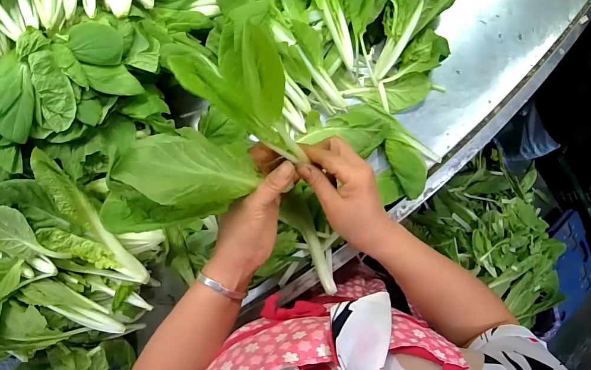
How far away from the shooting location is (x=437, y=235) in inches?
28.28

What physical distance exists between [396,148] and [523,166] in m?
1.151

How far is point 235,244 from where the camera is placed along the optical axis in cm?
34.4

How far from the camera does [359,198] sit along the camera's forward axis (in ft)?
1.147

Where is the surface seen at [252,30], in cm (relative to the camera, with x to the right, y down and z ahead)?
(-3.0, -11.3, 25.0)

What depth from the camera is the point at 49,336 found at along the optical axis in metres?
0.345

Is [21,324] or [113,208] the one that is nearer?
[113,208]

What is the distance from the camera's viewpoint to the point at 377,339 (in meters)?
0.239

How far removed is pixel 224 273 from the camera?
1.140 feet

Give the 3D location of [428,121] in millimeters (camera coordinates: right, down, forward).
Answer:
(190, -85, 487)

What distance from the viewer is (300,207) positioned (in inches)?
17.44

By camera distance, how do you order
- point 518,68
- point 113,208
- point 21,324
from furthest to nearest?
point 518,68 > point 21,324 > point 113,208

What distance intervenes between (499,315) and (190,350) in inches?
12.82

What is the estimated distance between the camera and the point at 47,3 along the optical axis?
0.306 metres

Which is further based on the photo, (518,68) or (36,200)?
(518,68)

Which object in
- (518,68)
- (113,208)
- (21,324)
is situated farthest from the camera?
(518,68)

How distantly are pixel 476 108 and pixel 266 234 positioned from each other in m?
0.358

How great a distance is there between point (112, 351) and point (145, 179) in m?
0.341

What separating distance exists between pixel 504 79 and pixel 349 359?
1.574ft

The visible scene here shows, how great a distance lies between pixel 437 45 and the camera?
467 millimetres

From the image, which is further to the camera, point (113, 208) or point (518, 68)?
point (518, 68)

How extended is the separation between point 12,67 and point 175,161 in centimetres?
23.8

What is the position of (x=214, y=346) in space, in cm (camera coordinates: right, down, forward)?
(-7.6, 16.3, 33.5)
